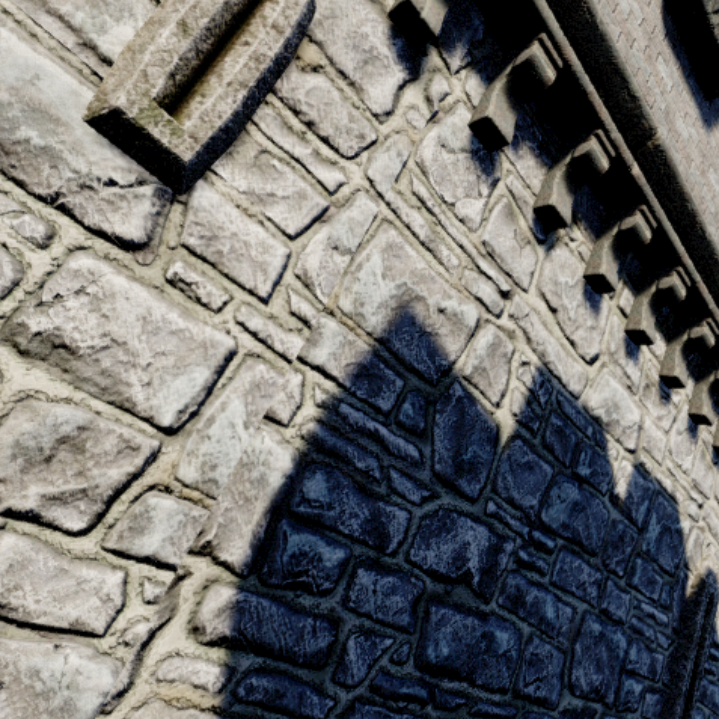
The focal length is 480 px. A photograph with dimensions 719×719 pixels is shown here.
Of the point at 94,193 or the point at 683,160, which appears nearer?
the point at 94,193

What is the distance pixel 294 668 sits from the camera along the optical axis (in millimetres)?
3066

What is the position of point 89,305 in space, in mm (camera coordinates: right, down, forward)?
(-1294, -263, 2316)

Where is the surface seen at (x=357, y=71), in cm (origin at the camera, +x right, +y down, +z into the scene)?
(-1, -191, 316)

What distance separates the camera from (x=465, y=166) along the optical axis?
150 inches

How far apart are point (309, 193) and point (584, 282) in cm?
320

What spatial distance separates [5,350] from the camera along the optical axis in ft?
7.01

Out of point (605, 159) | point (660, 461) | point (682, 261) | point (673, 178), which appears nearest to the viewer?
point (605, 159)

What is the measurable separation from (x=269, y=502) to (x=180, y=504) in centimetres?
54

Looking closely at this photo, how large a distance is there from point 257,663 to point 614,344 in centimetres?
455

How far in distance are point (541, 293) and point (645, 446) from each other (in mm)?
2677

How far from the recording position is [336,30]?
3.06m

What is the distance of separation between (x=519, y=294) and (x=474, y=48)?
2036 millimetres

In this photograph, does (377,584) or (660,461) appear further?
(660,461)

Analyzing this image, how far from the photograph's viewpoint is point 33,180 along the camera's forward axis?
217cm

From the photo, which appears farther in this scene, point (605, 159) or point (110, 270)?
point (605, 159)

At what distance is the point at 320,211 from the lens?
3031 mm

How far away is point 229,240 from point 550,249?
3136 mm

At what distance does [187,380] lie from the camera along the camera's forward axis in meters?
2.59

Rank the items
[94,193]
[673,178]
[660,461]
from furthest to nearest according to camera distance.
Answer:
1. [660,461]
2. [673,178]
3. [94,193]

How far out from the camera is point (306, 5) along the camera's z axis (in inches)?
110

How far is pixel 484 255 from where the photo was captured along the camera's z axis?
13.1 feet

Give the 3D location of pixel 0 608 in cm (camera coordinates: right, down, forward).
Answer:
(-159, 110, 216)
